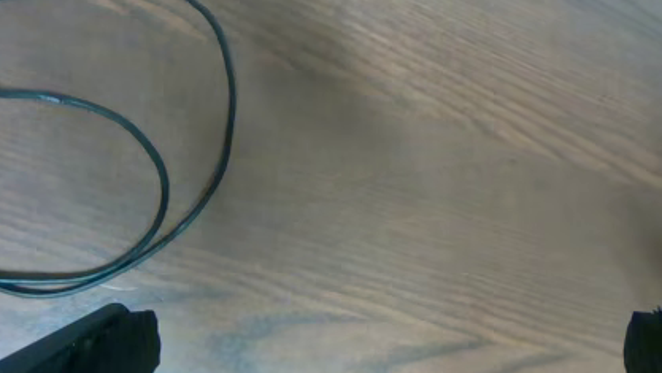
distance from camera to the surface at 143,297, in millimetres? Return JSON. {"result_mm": 364}
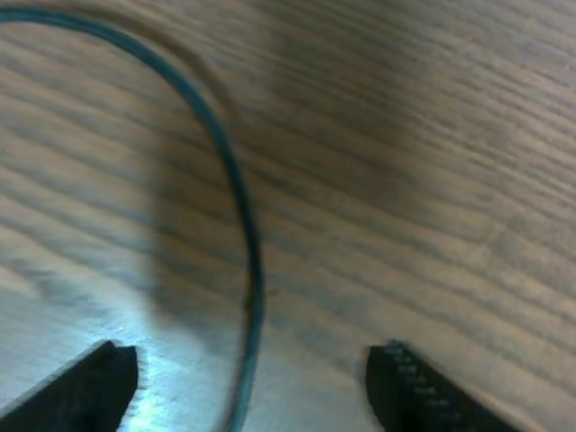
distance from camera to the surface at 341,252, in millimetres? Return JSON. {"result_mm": 156}
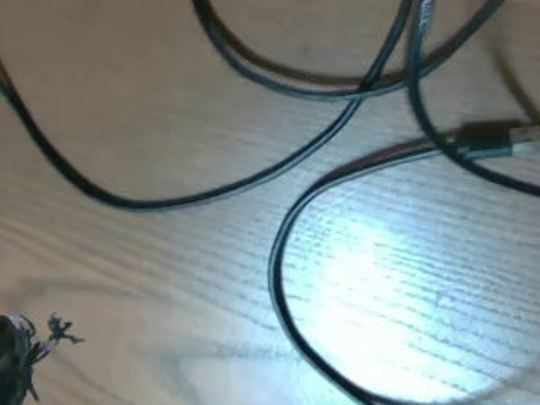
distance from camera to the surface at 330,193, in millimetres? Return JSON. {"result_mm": 267}
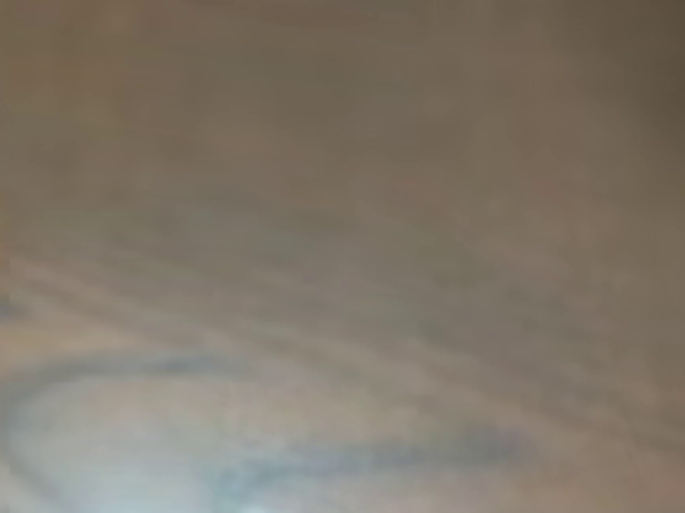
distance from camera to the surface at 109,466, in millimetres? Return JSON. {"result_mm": 396}
